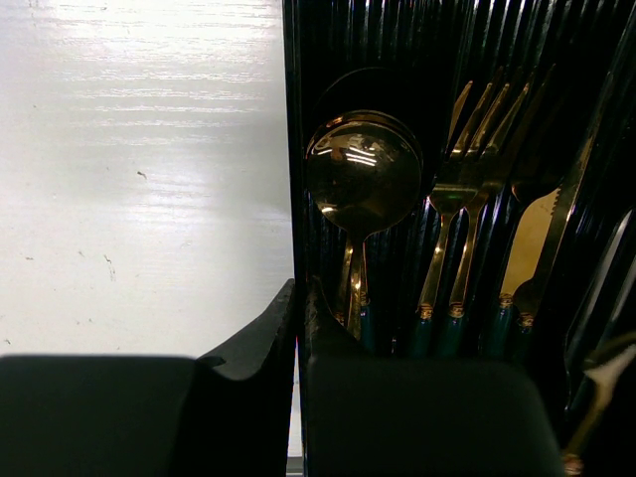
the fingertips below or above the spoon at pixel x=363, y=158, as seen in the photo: below
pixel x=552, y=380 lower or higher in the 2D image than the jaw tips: lower
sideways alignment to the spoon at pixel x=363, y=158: right: 22mm
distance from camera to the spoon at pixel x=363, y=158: 137mm
